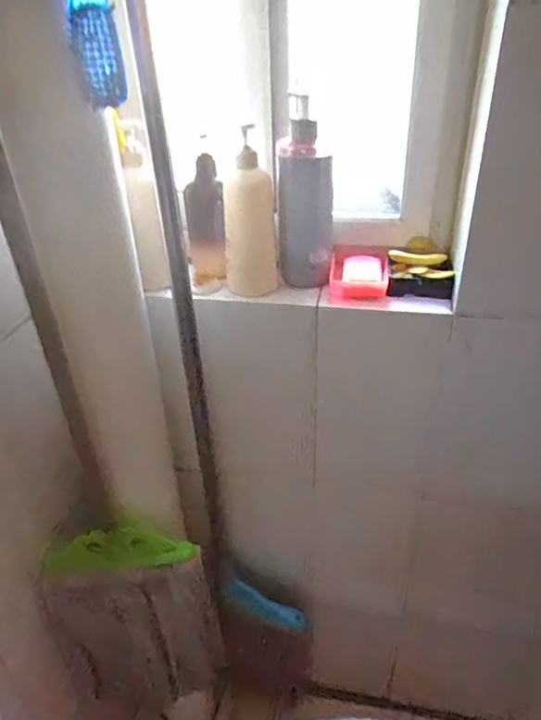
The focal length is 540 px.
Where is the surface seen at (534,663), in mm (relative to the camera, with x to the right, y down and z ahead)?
(476, 546, 964)

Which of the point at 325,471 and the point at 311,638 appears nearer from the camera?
the point at 325,471

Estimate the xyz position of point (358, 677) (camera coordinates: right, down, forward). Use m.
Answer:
(0.183, 0.657, 1.106)

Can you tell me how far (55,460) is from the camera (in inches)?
27.08

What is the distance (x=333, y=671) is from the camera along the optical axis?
3.643ft

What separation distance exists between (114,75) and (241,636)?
101.4 cm

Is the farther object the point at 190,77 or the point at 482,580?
the point at 482,580

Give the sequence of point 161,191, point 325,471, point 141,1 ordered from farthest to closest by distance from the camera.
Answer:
1. point 325,471
2. point 161,191
3. point 141,1

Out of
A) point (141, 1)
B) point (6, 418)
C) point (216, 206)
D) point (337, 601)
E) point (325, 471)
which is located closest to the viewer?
point (141, 1)

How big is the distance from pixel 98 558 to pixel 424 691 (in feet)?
2.502

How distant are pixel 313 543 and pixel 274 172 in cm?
61.7

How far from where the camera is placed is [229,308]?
730 millimetres

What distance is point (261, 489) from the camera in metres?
0.876

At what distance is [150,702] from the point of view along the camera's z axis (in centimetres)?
105.7

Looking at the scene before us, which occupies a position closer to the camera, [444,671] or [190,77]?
[190,77]

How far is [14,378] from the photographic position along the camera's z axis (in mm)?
631

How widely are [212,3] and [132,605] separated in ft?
2.560

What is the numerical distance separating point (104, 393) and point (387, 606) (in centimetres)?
67.6

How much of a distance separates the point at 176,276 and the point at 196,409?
206 mm

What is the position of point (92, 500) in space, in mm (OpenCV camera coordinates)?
(-239, 188, 717)

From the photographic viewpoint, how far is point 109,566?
0.737m

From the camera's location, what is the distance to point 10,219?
50.7 cm

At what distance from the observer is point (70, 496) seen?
2.318ft
